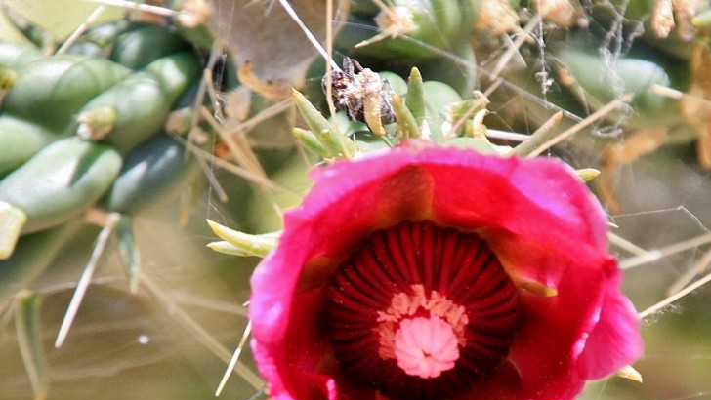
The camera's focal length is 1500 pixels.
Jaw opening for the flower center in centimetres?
2.3
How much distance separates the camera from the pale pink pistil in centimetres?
17.4
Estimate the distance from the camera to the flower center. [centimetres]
18.1
